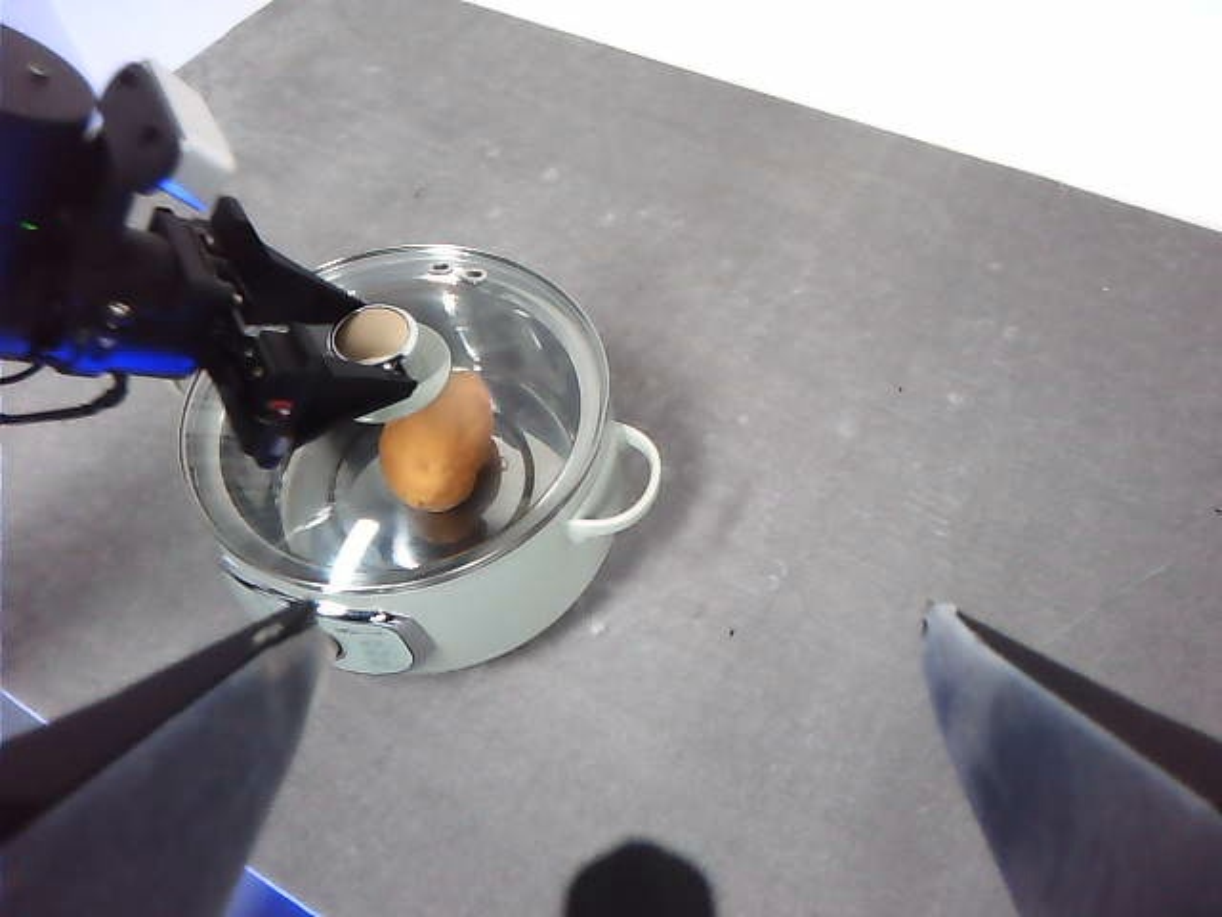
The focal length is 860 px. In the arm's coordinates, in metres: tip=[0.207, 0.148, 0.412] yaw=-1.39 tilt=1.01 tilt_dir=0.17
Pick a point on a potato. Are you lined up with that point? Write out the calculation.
Potato: pixel (442, 446)
Where the gripper would land if lowered straight down: below the picture
Error right in the picture ≈ -0.103 m
Error up in the picture ≈ 0.253 m
Picture right, in the arm's axes = (cos(yaw), sin(yaw)) = (cos(-1.39), sin(-1.39)) = (0.180, -0.984)
Picture up, in the arm's axes = (-sin(yaw), cos(yaw)) = (0.984, 0.180)
Move = error right × picture right + error up × picture up = -0.103 × (0.180, -0.984) + 0.253 × (0.984, 0.180) = (0.230, 0.147) m
New position = tip + move = (0.207, 0.148) + (0.230, 0.147) = (0.437, 0.295) m
Distance to move = √(0.230² + 0.147²) = 0.273 m
Lined up (within 0.02 m)? 0.273 ≥ 0.02, so no
